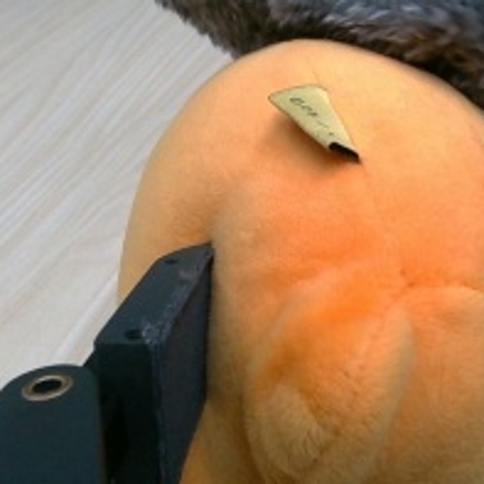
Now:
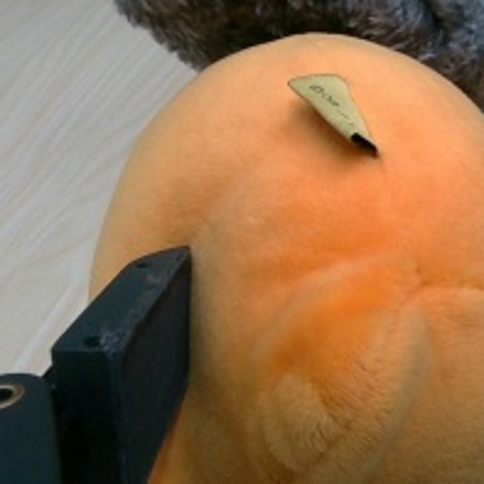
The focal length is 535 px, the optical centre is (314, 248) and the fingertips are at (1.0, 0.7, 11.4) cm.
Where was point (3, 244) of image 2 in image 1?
[56, 223]
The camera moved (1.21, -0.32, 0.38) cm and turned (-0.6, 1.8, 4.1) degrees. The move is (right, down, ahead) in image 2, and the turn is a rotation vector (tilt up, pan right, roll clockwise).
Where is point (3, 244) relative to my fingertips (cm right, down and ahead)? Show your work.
Same point in image 1: (56, 223)
Lens distortion: small
Without the rotation = (56, 223) rotated by (0.6, -1.8, -4.1) degrees = (34, 236)
Parallax in x = 34 - 3 = 31 px
Pixels from centre = 34 - 314 = -280 px
Depth = (focal length * move right - pixels from centre * move ahead) / parallax = (535 * 1.21 - (-280) * 0.38) / 31 = (647.35 - (-106.4)) / 31 = 753.75 / 31 = 24.3 cm
Right of the camera = (x - centre x) * depth / focal length = (3 - 314) * 24.3 / 535 = -14.1 cm
Down from the camera = (y - centre y) * depth / focal length = (244 - 248) * 24.3 / 535 = -0.2 cm
Offset = (right, down, depth) - fingertips = (-14.1, -0.2, 24.3) - (1.0, 0.7, 11.4) = (-15.1, -0.9, 12.9) cm
Between the fingers? no
